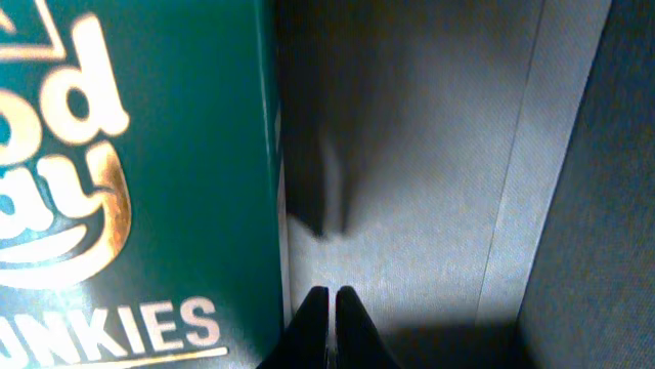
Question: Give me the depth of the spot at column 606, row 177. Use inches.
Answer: 3.6 in

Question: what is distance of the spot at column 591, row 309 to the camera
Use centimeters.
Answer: 10.1 cm

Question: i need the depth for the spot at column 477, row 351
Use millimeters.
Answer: 144 mm

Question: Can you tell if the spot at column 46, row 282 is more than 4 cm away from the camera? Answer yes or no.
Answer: yes

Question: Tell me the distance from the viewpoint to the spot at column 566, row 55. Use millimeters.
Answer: 89 mm

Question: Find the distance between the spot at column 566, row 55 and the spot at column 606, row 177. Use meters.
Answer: 0.036 m

